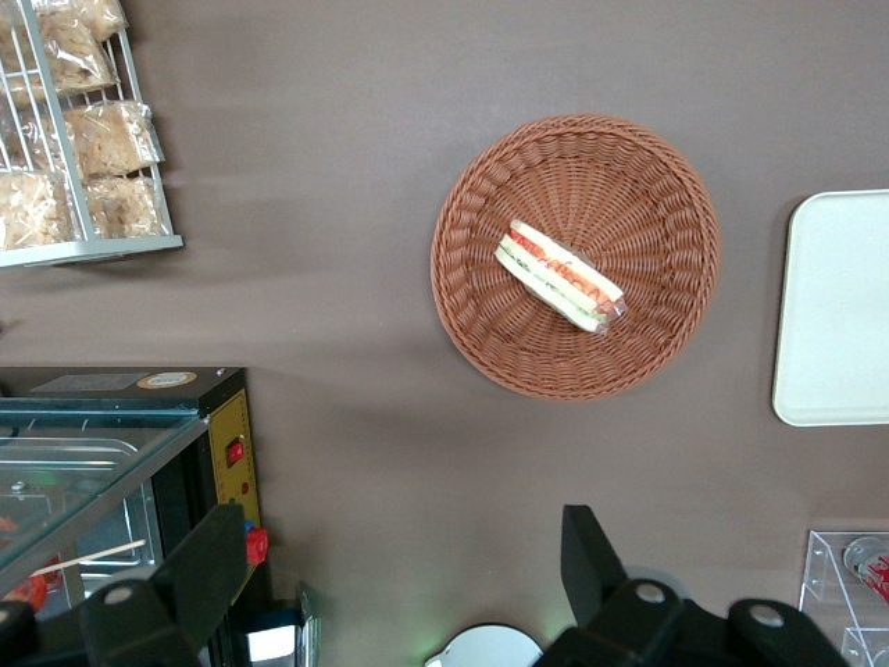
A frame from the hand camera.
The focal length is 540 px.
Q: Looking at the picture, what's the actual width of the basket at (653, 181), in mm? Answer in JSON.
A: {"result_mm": 292}
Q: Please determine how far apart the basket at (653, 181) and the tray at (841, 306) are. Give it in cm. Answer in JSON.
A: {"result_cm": 26.6}
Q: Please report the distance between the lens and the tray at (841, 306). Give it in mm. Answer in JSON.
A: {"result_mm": 601}
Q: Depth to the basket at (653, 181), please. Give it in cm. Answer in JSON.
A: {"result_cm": 55.3}
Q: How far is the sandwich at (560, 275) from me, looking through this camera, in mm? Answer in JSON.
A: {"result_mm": 520}
